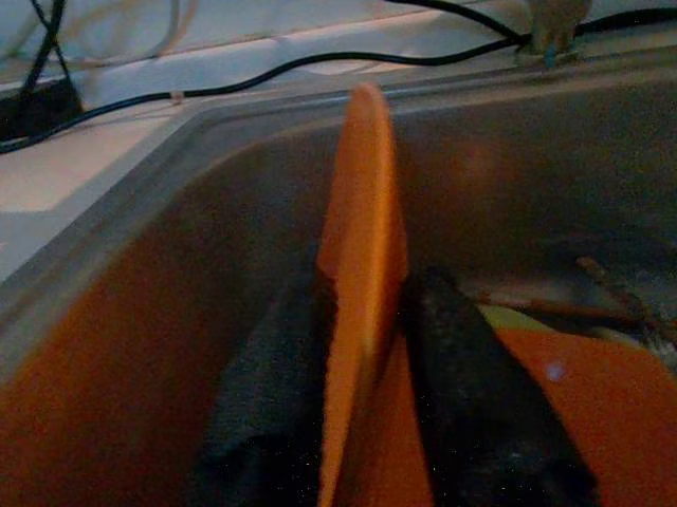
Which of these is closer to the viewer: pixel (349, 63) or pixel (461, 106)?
Pixel (461, 106).
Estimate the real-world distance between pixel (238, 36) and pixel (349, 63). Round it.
10 cm.
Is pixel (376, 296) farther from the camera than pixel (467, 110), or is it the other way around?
Pixel (467, 110).
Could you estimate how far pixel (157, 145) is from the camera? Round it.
29 cm.
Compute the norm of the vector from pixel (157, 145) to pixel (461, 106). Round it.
20 cm.
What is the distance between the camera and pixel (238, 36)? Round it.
35 cm.
